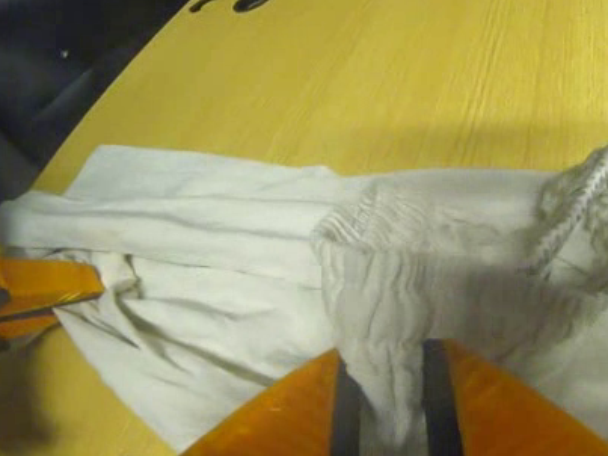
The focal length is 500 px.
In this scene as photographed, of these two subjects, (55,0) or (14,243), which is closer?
(14,243)

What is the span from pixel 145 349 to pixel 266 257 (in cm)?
8.2

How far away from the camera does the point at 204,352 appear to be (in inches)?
8.67

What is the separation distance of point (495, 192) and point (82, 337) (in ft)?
0.748

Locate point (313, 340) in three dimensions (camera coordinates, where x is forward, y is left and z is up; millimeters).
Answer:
(202, -3, -55)

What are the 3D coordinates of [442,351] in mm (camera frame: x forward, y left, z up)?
(146, -43, -46)

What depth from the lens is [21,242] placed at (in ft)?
0.961

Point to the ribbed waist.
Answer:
(400,284)

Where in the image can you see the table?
(536, 27)

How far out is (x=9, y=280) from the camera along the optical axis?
22.5cm

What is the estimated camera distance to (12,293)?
0.224 m

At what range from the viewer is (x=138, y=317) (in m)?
0.242

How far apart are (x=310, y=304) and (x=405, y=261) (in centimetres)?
5.1

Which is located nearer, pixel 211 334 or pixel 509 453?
pixel 509 453

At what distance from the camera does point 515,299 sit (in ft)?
0.535

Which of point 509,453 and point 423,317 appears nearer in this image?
point 509,453

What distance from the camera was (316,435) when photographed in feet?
0.365

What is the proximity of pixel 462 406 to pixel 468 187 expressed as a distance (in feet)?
0.379

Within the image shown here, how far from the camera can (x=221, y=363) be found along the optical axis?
0.703 ft
